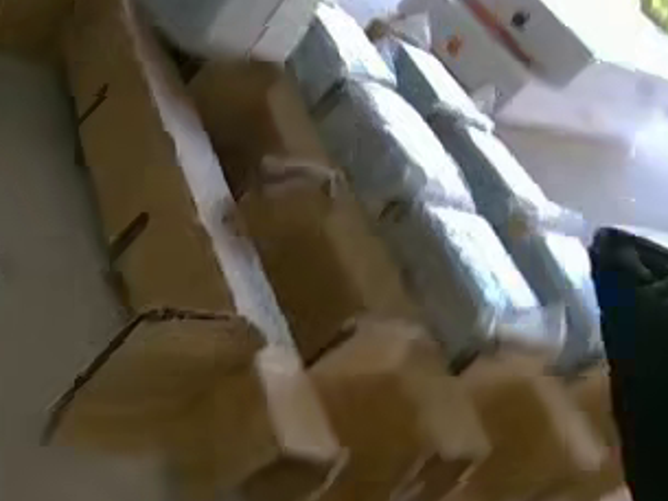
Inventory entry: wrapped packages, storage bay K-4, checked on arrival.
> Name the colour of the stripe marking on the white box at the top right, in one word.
Red
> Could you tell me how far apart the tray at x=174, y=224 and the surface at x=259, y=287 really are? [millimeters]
26
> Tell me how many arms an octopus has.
An octopus has eight arms.
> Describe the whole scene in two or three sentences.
Several brown cardboard boxes or compartments are seen at a tilted angle, with rows of pale bluish-white wrapped packages beside them. A white box with coloured markings is near the top, and a dark object intrudes at the right edge. The picture is blurry, and bright light washes out the upper right.
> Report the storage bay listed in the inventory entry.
The storage bay listed is K-4.
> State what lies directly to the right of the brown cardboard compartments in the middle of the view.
Rows of pale bluish-white wrapped packages lie directly to the right of them.
